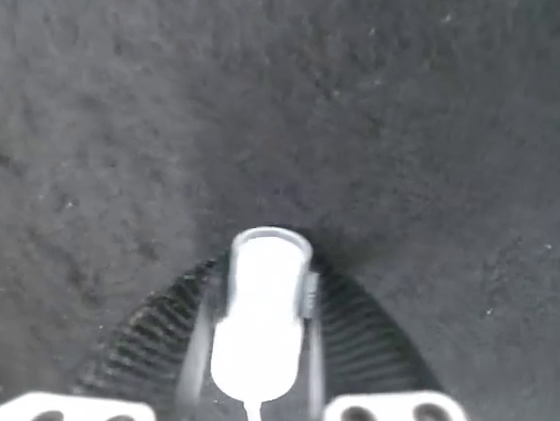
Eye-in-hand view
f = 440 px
how far between the spot at pixel x=171, y=188 and the spot at pixel x=541, y=2
[millimetres]
Answer: The actual distance between the spot at pixel x=171, y=188 and the spot at pixel x=541, y=2 is close to 93 mm.
how far between the spot at pixel x=32, y=84 and the spot at pixel x=172, y=261
[millimetres]
Answer: The actual distance between the spot at pixel x=32, y=84 and the spot at pixel x=172, y=261 is close to 57 mm.
how far between the spot at pixel x=482, y=235 and the spot at pixel x=429, y=221
[millimetres]
Answer: The actual distance between the spot at pixel x=482, y=235 and the spot at pixel x=429, y=221 is close to 14 mm.
How far away from the viewer does the spot at pixel x=482, y=235 sit in millimetres?
Answer: The spot at pixel x=482, y=235 has a depth from the camera of 115 mm.
How far is the spot at pixel x=429, y=221 from me, looking through this camera in millimetres?
Answer: The camera is separated from the spot at pixel x=429, y=221 by 114 mm.
Between the spot at pixel x=541, y=2 and the spot at pixel x=171, y=188, which is further from where the shot was taken?
Answer: Of the spot at pixel x=171, y=188 and the spot at pixel x=541, y=2, the one with the larger depth is the spot at pixel x=171, y=188.
Please report the distance between the lens and the spot at pixel x=172, y=261. [millimetres]
Answer: Relative to the camera, the spot at pixel x=172, y=261 sits at a depth of 126 mm.
